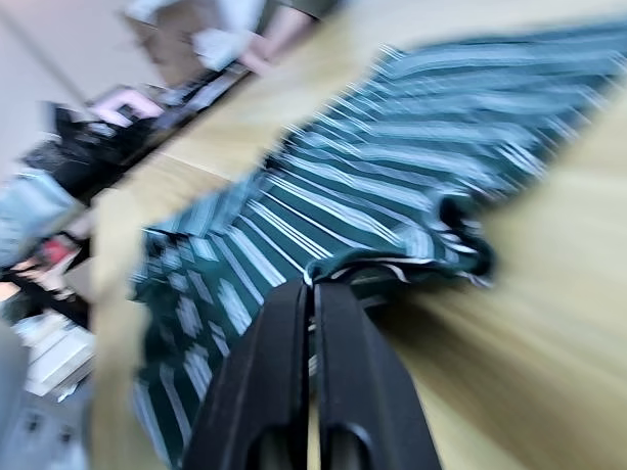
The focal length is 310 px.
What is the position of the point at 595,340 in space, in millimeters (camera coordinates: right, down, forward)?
(103, 38, 110)

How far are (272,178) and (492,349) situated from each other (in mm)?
270

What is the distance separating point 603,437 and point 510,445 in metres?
0.027

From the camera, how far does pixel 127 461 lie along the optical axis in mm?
181

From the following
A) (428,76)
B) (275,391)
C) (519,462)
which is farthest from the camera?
(428,76)

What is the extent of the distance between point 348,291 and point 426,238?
90 millimetres

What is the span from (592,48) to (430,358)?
242 mm

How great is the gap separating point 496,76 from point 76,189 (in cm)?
42.6

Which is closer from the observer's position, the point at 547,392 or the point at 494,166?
the point at 547,392

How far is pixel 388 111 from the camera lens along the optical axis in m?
0.311

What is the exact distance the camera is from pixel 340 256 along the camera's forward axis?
119 millimetres

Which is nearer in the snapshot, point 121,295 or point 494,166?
point 494,166

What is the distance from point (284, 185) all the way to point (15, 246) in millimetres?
305

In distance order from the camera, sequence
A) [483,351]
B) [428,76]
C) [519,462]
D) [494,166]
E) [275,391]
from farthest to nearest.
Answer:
[428,76] → [494,166] → [483,351] → [519,462] → [275,391]

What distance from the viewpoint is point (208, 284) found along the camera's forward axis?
24.6 cm

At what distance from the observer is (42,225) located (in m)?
0.342

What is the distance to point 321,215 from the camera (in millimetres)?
238

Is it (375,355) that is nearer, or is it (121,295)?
(375,355)

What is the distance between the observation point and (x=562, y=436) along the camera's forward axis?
96 millimetres

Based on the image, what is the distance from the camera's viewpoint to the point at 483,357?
125 millimetres

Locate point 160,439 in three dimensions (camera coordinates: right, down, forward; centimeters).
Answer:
(-8.1, 10.9, 15.7)

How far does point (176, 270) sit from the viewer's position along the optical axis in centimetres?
29.8

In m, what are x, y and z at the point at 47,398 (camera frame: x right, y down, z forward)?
(-0.189, 0.116, 0.209)
